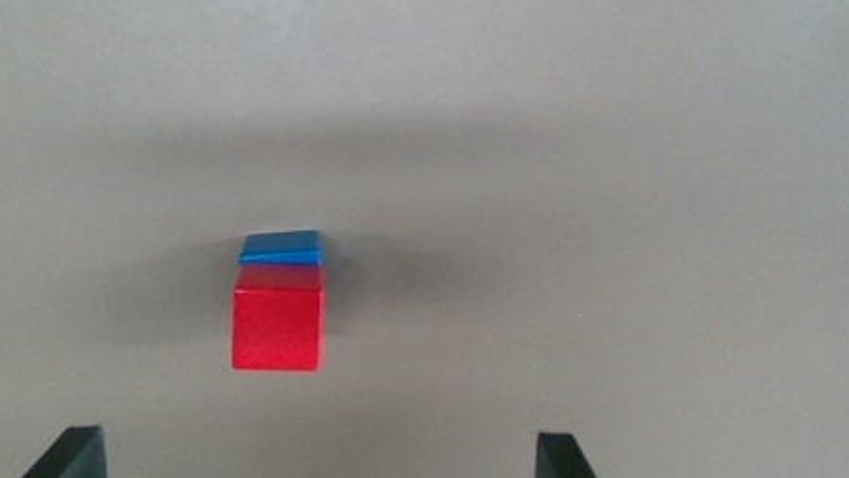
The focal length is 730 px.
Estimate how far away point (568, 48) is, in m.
0.487
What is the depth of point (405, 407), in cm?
52.4
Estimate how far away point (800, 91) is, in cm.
50.6
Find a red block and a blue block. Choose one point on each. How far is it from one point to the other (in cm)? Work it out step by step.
Red block: pixel (277, 318), depth ≈ 40.3 cm
Blue block: pixel (280, 246), depth ≈ 46.2 cm
Difference across the image ≈ 3.5 cm
Depth difference = 46.2 − 40.3 = 5.9 cm
Total distance = √(difference across the image² + depth difference²) = √(3.5² + 5.9²) = 6.9 cm
